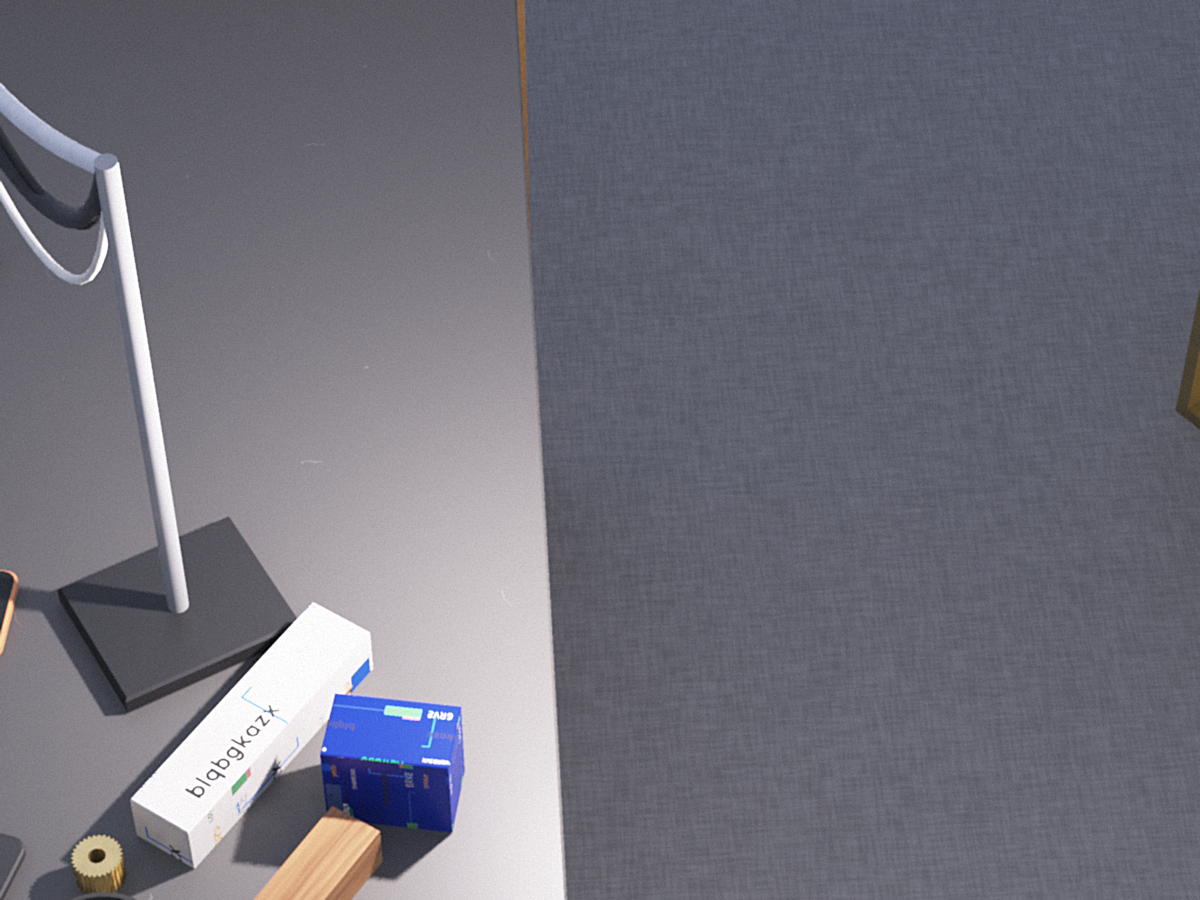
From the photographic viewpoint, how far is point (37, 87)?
94.75 inches

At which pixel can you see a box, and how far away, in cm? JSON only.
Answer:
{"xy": [251, 735], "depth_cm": 194.2}

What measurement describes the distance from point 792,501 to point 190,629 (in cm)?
122.7

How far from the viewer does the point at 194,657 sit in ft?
6.61

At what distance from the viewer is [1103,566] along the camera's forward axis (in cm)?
310.6

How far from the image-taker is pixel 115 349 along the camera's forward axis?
2.22 meters

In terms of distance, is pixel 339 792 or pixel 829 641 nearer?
pixel 339 792

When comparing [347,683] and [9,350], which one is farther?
[9,350]

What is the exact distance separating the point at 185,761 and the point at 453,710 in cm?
17.1

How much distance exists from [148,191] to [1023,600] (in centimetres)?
112.0

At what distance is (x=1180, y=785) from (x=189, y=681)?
1.24 metres

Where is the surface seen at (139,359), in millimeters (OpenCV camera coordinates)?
(-276, -54, 1859)

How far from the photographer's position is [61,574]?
2080 mm

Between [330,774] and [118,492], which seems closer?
[330,774]

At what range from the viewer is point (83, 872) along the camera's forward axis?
6.213 feet

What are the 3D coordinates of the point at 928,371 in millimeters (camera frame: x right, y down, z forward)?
(348, -83, 3285)

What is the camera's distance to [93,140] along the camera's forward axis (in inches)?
93.16

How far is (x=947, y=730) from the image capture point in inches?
116.94
